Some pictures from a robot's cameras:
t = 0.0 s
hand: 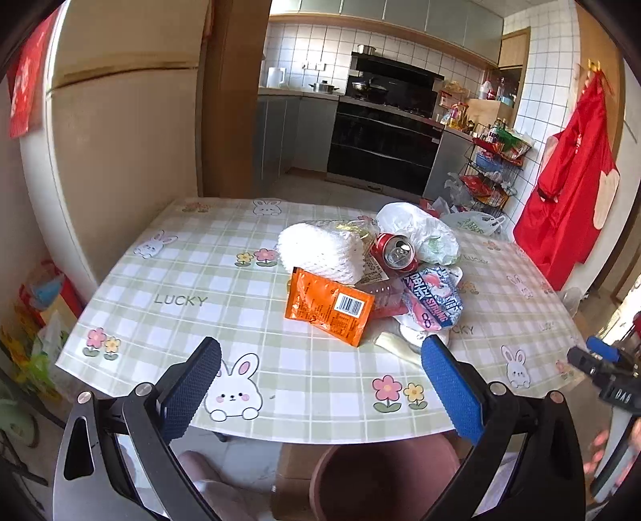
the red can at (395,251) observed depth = 37 cm
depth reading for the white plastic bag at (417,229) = 38 cm
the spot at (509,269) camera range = 58 cm
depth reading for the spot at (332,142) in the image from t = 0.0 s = 192 cm
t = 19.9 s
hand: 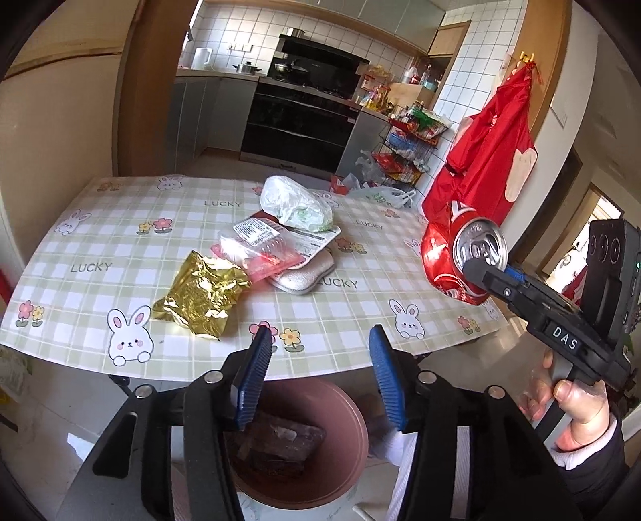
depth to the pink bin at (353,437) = 37 cm
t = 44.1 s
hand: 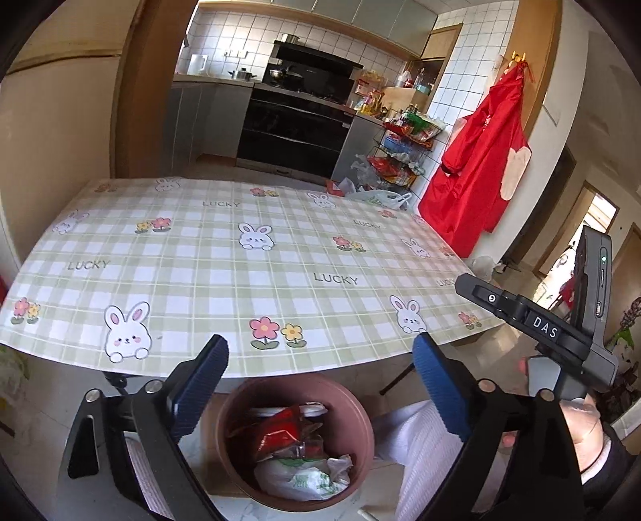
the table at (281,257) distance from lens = 47 cm
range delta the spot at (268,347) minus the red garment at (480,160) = -48 cm
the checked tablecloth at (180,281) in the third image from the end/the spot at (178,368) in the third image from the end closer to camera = the spot at (178,368) in the third image from the end
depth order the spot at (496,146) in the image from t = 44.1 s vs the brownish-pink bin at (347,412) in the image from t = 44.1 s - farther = the spot at (496,146) in the image from t = 44.1 s
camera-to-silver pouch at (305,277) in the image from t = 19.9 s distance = 42 cm
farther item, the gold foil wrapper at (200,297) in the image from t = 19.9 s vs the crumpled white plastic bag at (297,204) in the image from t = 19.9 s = the crumpled white plastic bag
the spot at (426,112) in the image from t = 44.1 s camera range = 158 cm
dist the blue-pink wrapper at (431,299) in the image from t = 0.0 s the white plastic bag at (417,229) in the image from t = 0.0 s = 12 cm
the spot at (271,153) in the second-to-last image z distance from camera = 203 cm
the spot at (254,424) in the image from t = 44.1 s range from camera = 38 cm
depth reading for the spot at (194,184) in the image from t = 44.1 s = 59 cm
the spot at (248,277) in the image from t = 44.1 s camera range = 40 cm
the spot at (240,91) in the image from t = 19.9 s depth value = 158 cm
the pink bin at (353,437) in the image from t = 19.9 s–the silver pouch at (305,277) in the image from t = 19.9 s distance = 31 cm
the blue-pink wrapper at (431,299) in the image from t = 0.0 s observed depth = 35 cm
